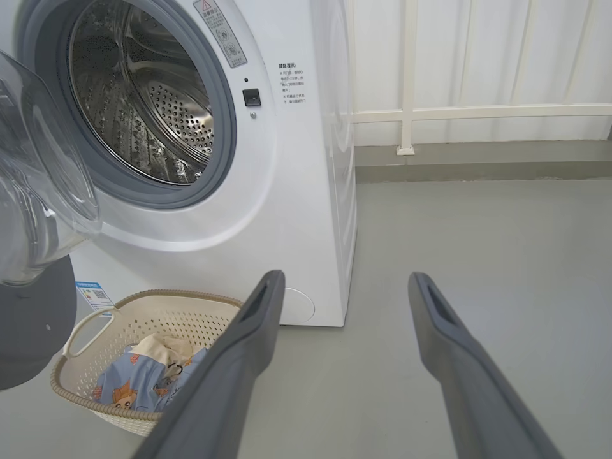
**Question:** Tell me how far into the scene the spot at pixel (x=573, y=429) sits, measured from the camera.
**Answer:** 409 millimeters

**Question:** Checking: how far is the spot at pixel (x=433, y=395) from my camera right now?
**Answer:** 493 millimeters

**Question:** how far is it the spot at pixel (x=25, y=398) to the spot at pixel (x=433, y=395)
**Answer:** 743 millimeters

**Question:** Tell me the distance from the camera to the spot at pixel (x=342, y=408).
**Answer:** 505 millimeters

**Question:** Please report the distance between the lens and the spot at pixel (x=602, y=98).
**Answer:** 985 millimeters

**Question:** Please compare the spot at pixel (x=25, y=398) and the spot at pixel (x=514, y=255) and say which is nearer to the camera.
**Answer:** The spot at pixel (x=25, y=398)

**Question:** what is distance of the spot at pixel (x=558, y=285) to the camera
**Answer:** 640 millimeters

**Question:** Could you tell me how far apart the spot at pixel (x=602, y=98) and the spot at pixel (x=342, y=408) really are?
**Answer:** 1325 millimeters

